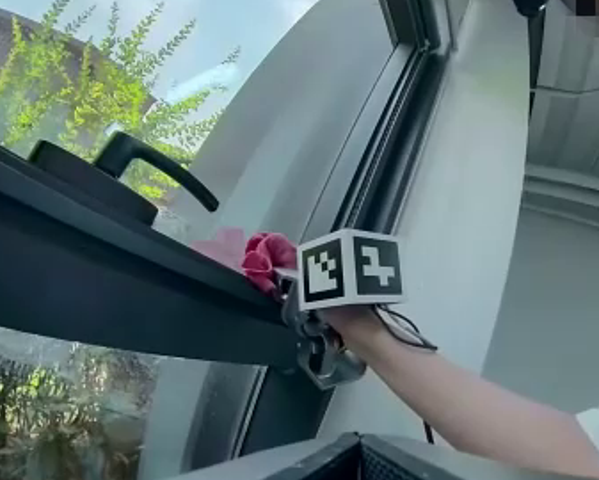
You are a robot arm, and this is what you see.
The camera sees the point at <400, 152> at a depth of 53 cm.
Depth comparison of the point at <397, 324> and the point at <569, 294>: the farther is the point at <569, 294>.
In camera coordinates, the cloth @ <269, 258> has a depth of 35 cm.
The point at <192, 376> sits 56 cm from the camera.
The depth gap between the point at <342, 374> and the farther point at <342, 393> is 13 cm.
